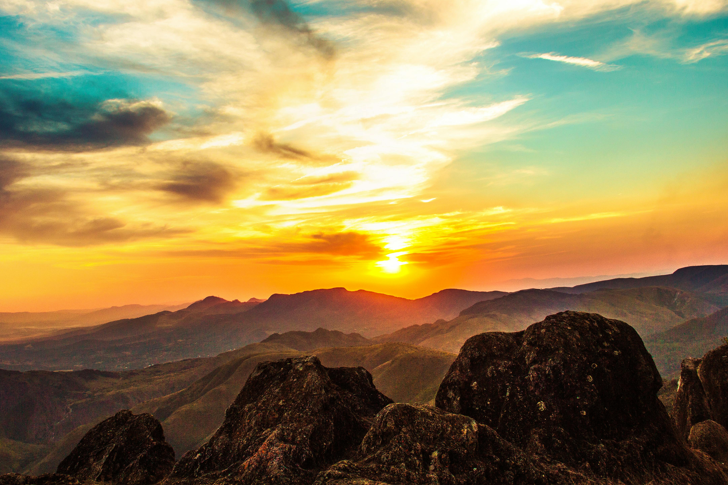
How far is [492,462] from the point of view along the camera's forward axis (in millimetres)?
17076

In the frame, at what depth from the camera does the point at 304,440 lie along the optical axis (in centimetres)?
1939

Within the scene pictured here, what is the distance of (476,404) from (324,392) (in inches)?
345

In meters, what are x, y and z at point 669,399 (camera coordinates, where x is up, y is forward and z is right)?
(-28.17, 71.22, 53.72)

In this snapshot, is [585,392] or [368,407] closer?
[585,392]

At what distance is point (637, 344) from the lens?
24305mm

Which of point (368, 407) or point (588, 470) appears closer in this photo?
point (588, 470)

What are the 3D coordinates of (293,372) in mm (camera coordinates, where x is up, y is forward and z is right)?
(-8215, 24335, -4412)

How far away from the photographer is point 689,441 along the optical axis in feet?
82.2

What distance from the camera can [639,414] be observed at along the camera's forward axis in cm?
2148

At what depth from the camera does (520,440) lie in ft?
66.9

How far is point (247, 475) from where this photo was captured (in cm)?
1716

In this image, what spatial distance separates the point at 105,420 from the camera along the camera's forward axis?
24.7m

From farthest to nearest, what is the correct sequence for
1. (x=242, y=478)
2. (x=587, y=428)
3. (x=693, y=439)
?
1. (x=693, y=439)
2. (x=587, y=428)
3. (x=242, y=478)

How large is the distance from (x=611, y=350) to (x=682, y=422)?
16142mm

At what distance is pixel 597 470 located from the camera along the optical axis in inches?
731

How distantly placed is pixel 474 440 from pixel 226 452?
12900 millimetres

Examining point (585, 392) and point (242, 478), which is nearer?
point (242, 478)

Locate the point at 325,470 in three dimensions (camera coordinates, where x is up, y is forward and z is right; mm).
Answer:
(-9498, 16034, -1615)

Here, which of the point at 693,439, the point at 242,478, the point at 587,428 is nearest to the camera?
the point at 242,478

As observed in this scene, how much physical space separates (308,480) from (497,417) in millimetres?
10892

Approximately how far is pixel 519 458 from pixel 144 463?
20.1m

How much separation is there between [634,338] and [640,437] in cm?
624
